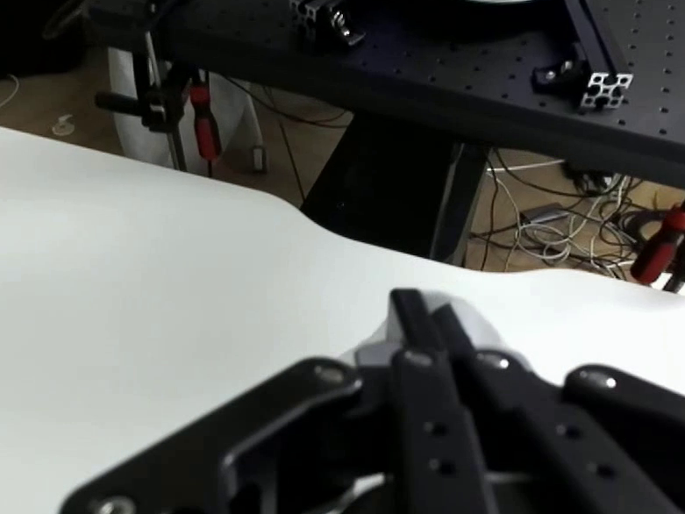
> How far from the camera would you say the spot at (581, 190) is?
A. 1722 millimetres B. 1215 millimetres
A
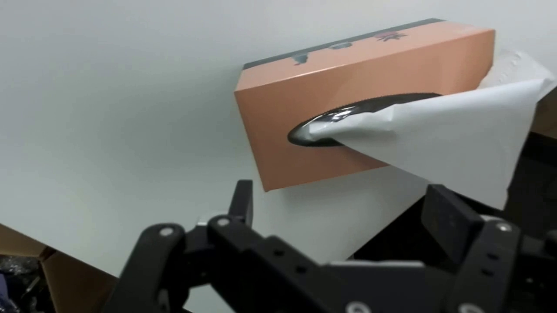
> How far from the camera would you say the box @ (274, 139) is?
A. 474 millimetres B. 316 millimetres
B
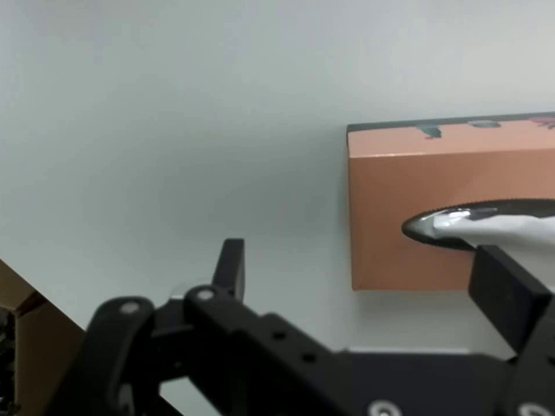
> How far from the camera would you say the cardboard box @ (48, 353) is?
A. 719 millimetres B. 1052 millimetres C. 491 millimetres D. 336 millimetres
B
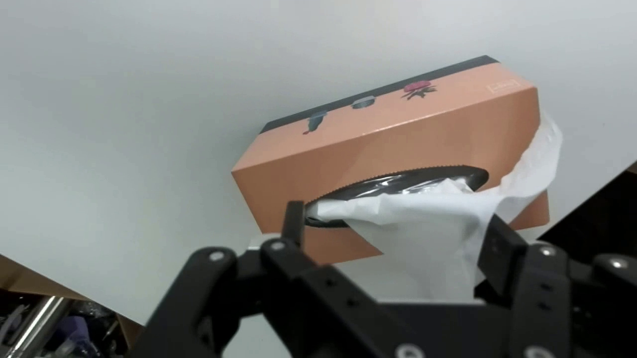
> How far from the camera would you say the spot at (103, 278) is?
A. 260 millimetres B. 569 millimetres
B
